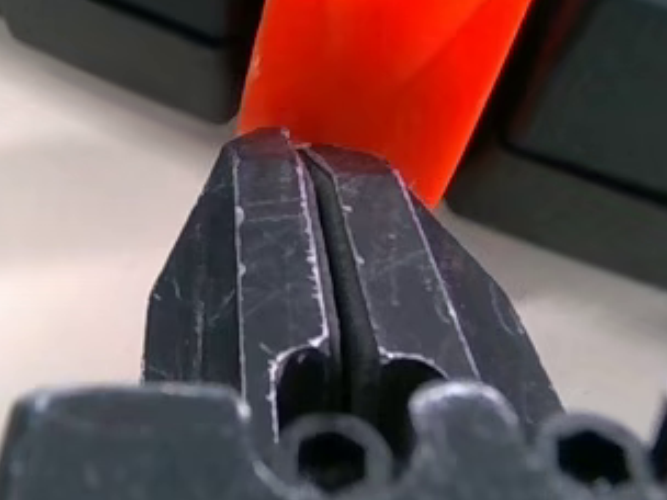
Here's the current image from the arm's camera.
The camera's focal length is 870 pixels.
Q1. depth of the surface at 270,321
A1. 64mm

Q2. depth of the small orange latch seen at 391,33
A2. 95mm

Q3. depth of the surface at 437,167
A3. 112mm

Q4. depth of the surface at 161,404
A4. 50mm

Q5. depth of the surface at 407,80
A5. 100mm

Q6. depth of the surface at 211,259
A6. 71mm

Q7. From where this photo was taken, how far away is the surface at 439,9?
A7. 91mm

